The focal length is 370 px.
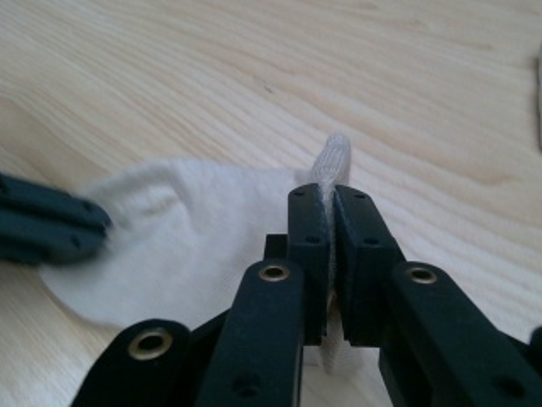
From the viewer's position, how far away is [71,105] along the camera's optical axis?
0.734 feet

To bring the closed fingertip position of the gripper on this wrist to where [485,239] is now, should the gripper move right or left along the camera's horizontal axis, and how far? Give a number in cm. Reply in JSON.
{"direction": "right", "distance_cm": 7.6}

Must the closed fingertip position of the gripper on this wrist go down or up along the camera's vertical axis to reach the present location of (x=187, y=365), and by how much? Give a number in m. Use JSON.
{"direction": "down", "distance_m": 0.018}

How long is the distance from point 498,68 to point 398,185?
0.374ft

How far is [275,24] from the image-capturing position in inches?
10.08

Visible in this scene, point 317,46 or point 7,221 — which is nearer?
point 7,221

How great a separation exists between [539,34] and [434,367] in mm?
269

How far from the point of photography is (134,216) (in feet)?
0.549

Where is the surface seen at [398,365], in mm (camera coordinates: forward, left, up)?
(69, -25, -31)

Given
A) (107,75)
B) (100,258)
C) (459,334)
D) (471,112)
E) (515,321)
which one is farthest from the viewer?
(107,75)

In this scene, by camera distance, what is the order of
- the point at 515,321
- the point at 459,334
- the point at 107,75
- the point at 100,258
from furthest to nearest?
the point at 107,75 > the point at 100,258 > the point at 515,321 > the point at 459,334

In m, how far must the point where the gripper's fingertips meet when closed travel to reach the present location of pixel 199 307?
0.051

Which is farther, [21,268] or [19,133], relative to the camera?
[19,133]

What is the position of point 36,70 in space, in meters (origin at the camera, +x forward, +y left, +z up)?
(0.247, 0.151, 0.086)

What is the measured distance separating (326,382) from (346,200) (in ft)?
0.199

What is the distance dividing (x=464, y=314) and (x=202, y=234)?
0.114m

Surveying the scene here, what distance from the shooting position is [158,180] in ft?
0.566

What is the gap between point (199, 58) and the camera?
0.789 ft

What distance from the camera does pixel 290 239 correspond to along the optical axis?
81 millimetres

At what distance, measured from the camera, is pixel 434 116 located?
19.5 centimetres

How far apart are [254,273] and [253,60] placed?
19.4cm

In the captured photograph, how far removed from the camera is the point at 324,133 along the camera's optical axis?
195 millimetres

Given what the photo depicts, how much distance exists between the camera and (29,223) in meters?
0.142

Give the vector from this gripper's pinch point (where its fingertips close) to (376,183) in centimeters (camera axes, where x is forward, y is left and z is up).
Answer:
(6.1, -3.4, 1.6)

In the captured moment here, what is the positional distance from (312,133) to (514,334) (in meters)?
0.128

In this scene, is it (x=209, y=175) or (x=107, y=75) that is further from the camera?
(x=107, y=75)

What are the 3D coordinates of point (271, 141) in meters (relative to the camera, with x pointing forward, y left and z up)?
(0.194, -0.001, 0.032)
